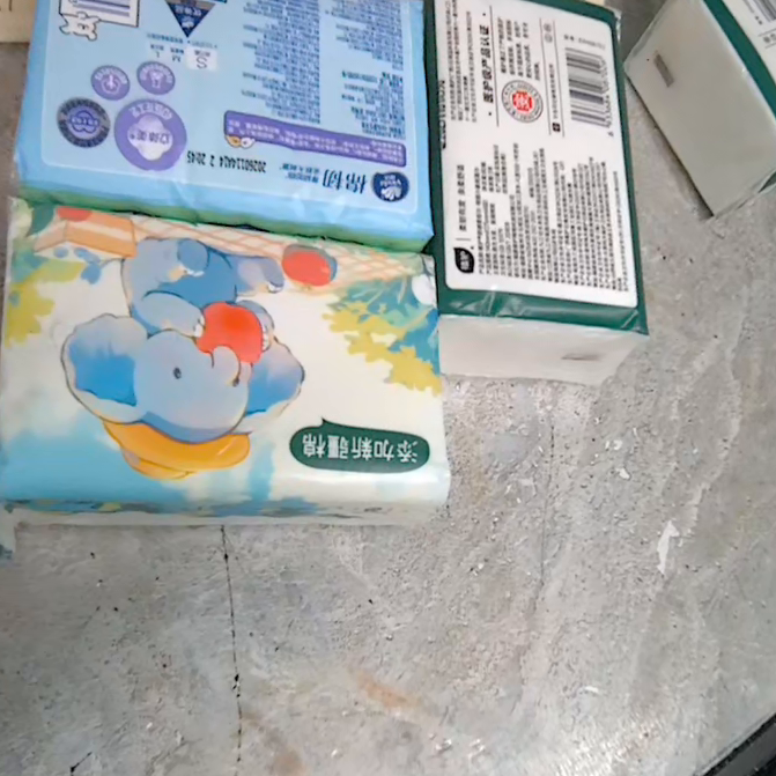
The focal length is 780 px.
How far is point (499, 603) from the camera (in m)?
0.318
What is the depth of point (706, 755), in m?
0.332
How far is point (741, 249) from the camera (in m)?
0.397
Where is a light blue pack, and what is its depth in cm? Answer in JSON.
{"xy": [221, 82], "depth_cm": 26.5}
